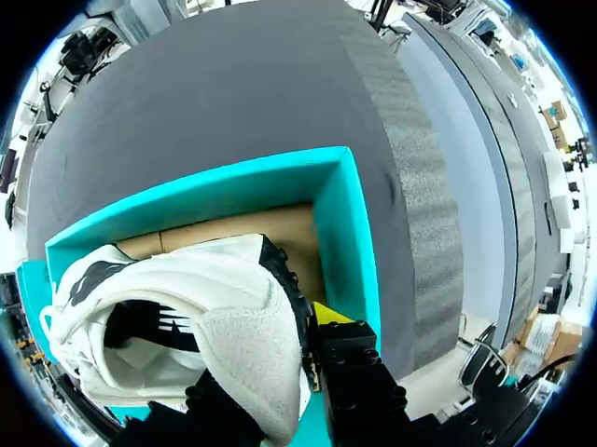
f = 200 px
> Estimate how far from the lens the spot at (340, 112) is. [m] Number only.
0.246
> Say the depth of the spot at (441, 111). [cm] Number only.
26.5
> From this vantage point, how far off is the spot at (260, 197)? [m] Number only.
0.166
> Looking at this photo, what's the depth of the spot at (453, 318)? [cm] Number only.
24.9
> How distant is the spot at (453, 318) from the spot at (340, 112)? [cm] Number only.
40.7
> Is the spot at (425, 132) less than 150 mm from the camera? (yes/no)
no
